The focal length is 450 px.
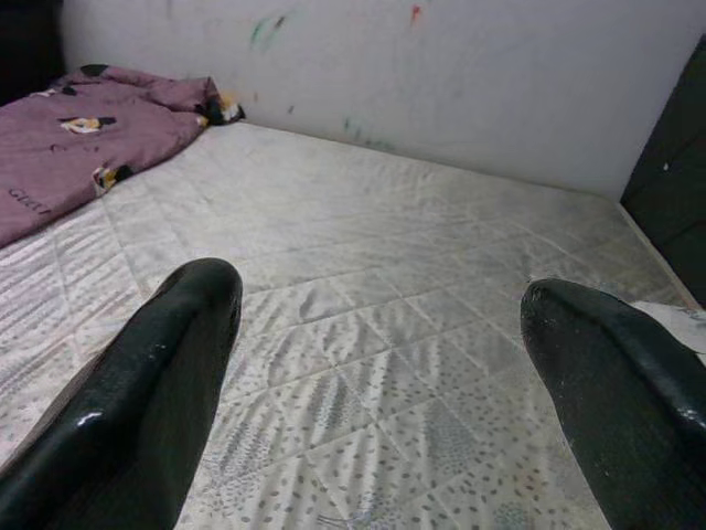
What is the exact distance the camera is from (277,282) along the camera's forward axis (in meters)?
0.734

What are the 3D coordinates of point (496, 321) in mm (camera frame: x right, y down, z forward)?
(231, 94, 733)

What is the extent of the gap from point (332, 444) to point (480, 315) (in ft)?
1.169

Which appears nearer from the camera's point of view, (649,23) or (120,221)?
(120,221)

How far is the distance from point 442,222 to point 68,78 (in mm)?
1202

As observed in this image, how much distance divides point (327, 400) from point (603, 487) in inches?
19.57

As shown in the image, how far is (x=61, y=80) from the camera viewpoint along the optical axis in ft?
4.437

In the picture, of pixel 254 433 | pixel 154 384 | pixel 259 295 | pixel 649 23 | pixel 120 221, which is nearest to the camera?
pixel 154 384

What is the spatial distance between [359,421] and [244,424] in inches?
5.18

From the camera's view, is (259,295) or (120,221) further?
(120,221)

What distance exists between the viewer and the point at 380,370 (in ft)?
1.986

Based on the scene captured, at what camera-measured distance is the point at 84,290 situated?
0.654 m

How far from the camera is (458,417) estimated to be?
556mm

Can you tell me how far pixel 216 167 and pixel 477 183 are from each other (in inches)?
27.02

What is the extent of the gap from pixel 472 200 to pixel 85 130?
0.962 m

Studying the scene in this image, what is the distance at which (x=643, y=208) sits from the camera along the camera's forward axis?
1.123 m

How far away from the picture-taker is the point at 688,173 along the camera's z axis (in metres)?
0.973

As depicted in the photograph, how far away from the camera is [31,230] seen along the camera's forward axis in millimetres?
756

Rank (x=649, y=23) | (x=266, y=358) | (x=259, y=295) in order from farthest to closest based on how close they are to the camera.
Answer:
(x=649, y=23) → (x=259, y=295) → (x=266, y=358)

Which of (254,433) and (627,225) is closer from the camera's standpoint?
(254,433)

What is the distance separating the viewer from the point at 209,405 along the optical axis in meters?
0.087

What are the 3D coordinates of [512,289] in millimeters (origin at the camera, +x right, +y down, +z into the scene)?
(287, 47, 820)

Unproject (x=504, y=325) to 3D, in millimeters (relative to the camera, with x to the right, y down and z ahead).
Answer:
(243, 99, 731)
